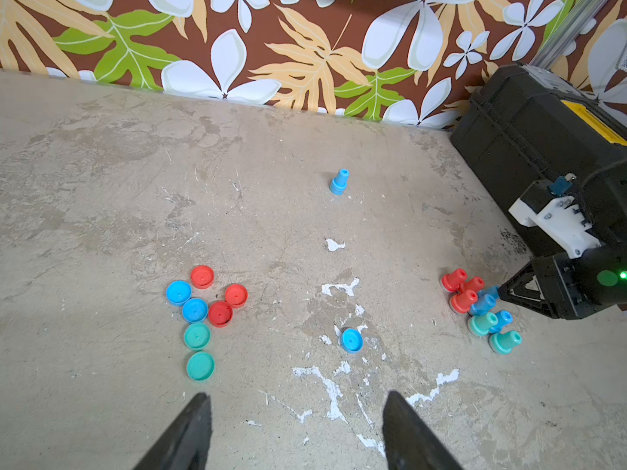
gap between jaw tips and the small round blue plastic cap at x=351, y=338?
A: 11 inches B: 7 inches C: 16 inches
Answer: A
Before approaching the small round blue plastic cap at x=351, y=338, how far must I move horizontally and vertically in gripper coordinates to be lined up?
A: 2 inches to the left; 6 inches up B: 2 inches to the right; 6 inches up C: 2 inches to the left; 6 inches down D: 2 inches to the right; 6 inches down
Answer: D
